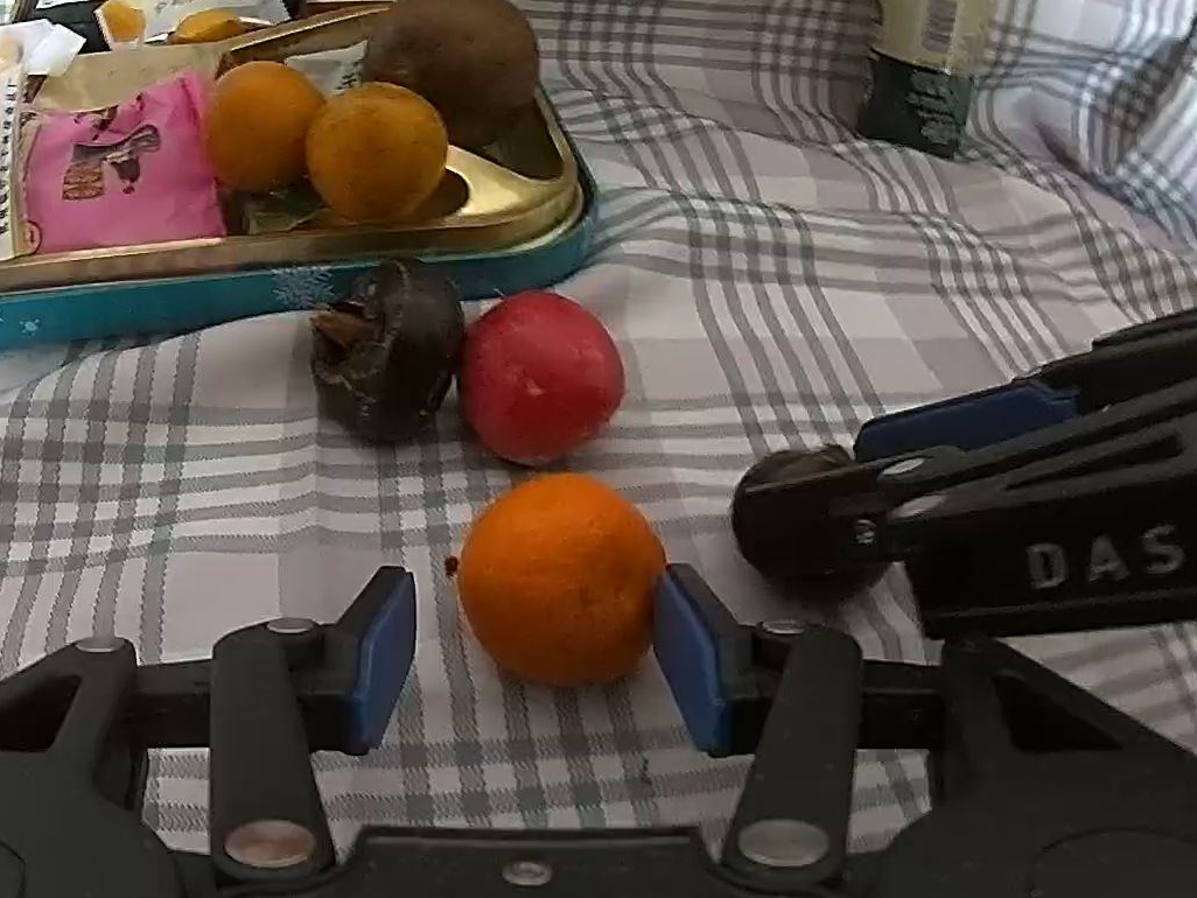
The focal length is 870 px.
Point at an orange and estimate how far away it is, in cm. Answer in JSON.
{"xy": [560, 577], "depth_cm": 15.3}
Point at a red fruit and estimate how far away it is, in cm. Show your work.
Pixel: (540, 379)
Endpoints: (467, 425), (606, 329)
Size in pixels = sqrt((606 - 467)^2 + (425 - 329)^2) = 169 px
Physical size ≈ 4.2 cm
Distance = focal length * physical size / size in pixels = 870 * 4.2 / 169 = 21.6 cm
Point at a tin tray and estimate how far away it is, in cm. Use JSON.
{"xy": [149, 313], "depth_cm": 22.6}
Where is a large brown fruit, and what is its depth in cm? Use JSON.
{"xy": [455, 47], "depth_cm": 26.6}
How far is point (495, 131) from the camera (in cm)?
28.2
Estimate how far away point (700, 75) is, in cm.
41.1
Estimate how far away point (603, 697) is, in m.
0.173
